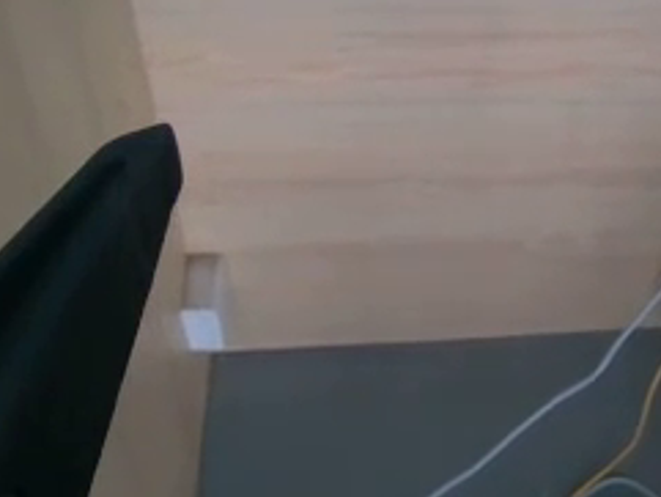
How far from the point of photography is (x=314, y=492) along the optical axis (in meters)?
1.09

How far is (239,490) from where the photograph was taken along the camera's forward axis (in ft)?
3.59

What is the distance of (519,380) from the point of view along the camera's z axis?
1.15 metres

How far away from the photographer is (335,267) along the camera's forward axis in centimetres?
108.5

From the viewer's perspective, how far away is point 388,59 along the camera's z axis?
0.84 meters

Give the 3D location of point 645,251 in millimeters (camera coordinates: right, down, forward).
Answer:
(390, 7, 1086)

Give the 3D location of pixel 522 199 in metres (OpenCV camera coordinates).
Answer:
(0.216, -0.053, 1.004)

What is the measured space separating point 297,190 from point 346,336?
0.29 meters

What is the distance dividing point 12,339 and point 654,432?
3.688 ft

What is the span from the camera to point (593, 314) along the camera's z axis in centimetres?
118.8

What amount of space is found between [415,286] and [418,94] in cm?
31.2

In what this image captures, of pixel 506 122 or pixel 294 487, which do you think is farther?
pixel 294 487

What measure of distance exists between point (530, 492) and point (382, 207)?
390 mm

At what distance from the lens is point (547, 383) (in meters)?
1.14

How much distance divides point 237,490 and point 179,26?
55.5 centimetres

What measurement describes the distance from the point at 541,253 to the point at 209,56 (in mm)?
477

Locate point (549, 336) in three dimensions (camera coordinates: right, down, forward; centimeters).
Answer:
(28.9, 11.9, 117.7)

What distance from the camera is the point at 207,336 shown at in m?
1.11

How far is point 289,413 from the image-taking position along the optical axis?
1.14 metres
